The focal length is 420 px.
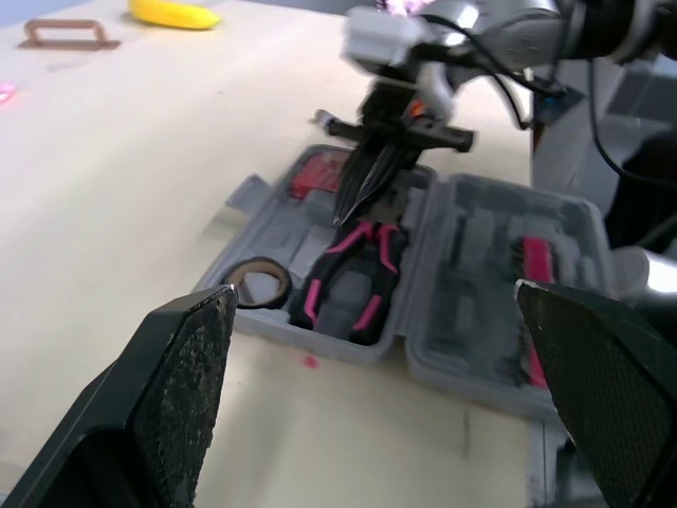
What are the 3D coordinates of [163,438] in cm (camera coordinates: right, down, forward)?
(-2.7, 2.8, 6.2)

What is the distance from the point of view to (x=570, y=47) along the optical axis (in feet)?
0.920

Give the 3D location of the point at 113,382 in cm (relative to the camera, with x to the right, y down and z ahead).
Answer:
(-3.3, 1.9, 6.0)

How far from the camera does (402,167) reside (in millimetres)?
306

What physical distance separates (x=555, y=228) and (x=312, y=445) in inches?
9.54

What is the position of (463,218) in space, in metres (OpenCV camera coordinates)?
(0.093, -0.027, 0.319)

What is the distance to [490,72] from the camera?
0.866 feet

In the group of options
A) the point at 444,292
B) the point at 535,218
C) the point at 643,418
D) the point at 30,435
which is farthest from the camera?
the point at 535,218

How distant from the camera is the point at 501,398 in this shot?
21.1cm

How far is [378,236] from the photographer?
285 mm

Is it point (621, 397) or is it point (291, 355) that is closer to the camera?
point (621, 397)

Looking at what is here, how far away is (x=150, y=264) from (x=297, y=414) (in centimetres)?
15.5

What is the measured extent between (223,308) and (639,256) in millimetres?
388

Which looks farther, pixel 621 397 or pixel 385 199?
pixel 385 199

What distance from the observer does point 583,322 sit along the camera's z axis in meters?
0.077

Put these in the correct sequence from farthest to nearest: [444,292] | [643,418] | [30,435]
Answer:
[444,292], [30,435], [643,418]

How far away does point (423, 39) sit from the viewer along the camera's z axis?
0.228 m

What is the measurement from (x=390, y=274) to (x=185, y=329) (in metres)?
0.197

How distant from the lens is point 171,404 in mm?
65

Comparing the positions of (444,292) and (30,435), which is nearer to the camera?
(30,435)

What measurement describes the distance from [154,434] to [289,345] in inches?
7.66

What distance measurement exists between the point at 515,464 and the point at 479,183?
215 mm

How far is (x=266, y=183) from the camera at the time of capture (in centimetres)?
33.9
